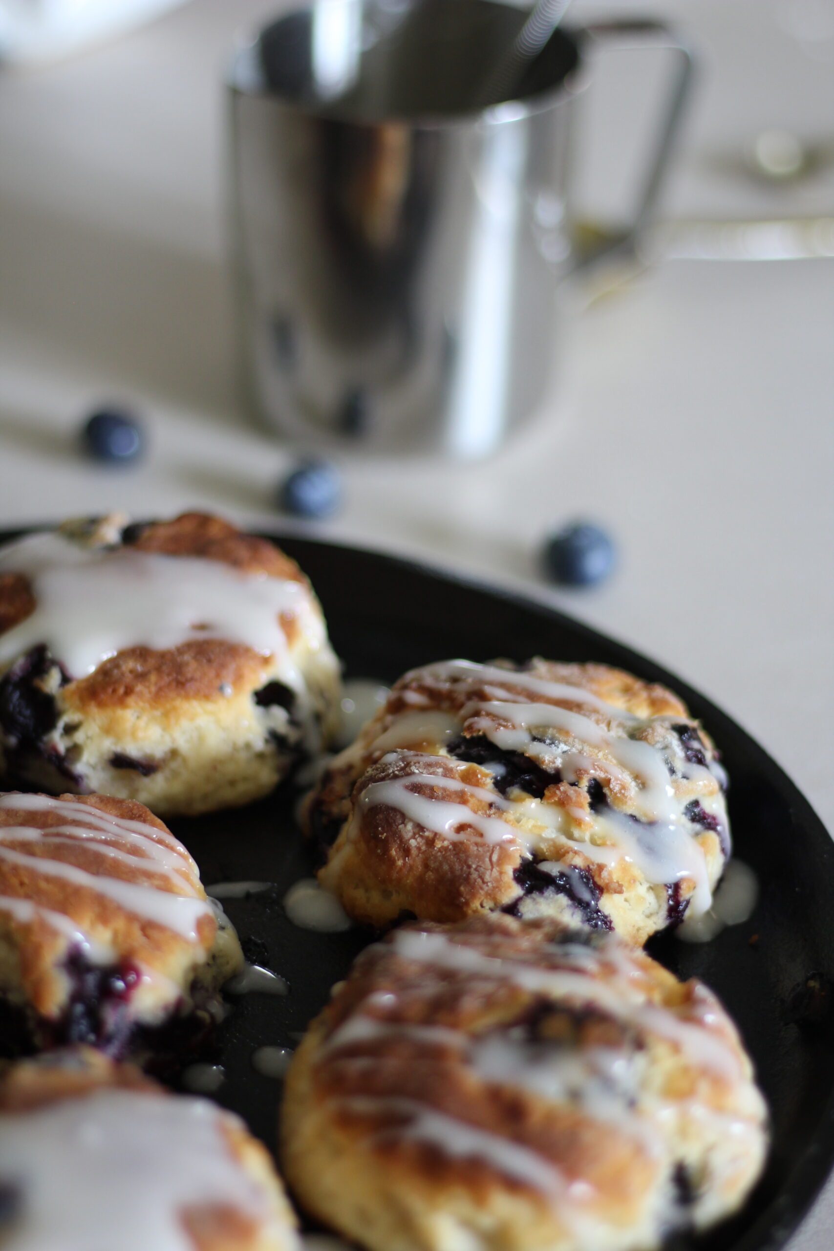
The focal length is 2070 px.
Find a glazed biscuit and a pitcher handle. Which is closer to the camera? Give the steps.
Glazed biscuit: pixel (525, 802), depth ≈ 32.9 cm
Pitcher handle: pixel (668, 125), depth ≈ 51.4 cm
Compare the depths: 32.9 < 51.4
Closer: glazed biscuit
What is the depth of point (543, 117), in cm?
44.9
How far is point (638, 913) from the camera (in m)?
0.33
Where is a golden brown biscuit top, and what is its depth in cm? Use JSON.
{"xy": [525, 1061], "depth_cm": 28.2}
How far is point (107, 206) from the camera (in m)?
0.63
